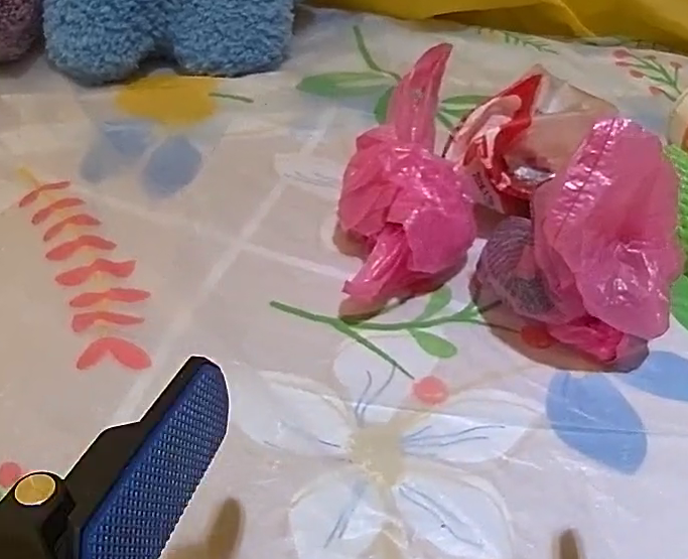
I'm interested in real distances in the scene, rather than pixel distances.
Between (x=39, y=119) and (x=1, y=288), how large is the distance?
12.6cm

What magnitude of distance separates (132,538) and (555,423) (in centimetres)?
16.2

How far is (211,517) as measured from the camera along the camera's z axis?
0.175m

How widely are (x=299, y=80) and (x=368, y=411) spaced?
22.7 centimetres

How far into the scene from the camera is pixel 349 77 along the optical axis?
367 mm

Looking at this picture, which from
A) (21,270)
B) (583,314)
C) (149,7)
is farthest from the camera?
(149,7)

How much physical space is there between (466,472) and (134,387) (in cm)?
11.6

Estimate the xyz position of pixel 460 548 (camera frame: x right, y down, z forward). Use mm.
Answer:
(31, 83, 172)

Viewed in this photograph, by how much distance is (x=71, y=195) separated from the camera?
27.6 cm

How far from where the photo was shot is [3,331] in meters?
0.216

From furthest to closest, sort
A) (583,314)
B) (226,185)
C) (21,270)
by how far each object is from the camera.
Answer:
(226,185), (21,270), (583,314)

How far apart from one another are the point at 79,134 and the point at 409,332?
0.686ft

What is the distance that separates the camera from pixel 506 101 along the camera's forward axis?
25.2cm

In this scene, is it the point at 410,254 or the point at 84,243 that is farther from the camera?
the point at 84,243

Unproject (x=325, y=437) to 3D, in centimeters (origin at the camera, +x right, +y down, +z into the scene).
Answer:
(-0.7, 5.2, 19.9)

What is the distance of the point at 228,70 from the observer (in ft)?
1.169

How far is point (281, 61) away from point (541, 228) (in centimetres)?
24.2

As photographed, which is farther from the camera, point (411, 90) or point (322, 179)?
point (322, 179)

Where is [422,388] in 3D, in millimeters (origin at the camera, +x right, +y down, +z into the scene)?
(27, 39, 216)

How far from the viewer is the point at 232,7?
0.343 meters

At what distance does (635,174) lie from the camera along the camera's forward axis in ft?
0.585

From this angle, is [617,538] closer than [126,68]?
Yes

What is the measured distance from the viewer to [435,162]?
23.3cm
